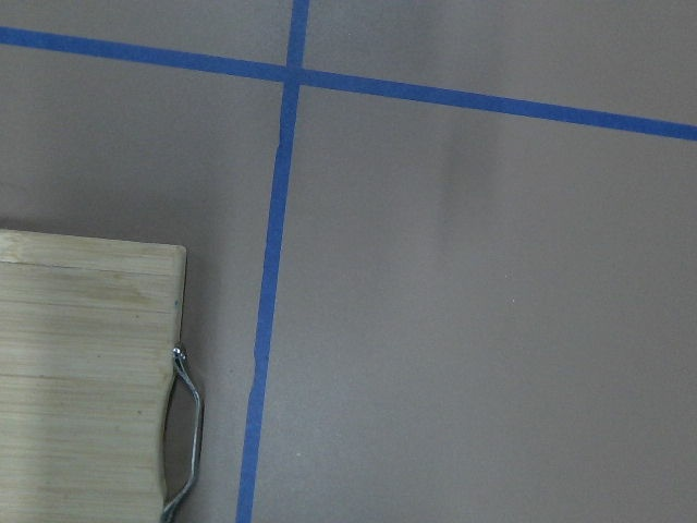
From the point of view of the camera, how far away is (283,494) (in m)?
0.341

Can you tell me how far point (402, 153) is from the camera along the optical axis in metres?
0.336

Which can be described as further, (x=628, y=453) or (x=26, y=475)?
(x=628, y=453)

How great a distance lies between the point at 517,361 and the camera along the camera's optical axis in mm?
352

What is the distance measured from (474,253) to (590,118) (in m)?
0.123

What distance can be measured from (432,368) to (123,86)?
0.897 feet

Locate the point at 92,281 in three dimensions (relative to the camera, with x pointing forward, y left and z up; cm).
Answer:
(30.3, 15.5, -1.3)

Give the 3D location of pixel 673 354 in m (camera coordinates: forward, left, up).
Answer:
(0.363, -0.234, -0.069)

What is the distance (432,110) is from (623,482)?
30.0 cm

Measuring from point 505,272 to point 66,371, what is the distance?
0.947ft

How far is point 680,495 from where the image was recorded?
0.370 metres

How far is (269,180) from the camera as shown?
32.9cm

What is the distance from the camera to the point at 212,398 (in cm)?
33.3

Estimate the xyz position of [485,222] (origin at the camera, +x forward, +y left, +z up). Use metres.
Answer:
(0.345, -0.093, 0.025)

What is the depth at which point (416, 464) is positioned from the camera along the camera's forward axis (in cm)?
35.0

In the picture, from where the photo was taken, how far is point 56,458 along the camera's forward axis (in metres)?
0.308

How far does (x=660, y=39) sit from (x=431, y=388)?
29.0cm

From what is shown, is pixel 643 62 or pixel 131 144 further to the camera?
pixel 643 62

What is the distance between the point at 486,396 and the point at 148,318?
0.755 feet

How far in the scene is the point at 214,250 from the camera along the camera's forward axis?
328mm

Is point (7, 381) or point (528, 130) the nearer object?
point (7, 381)
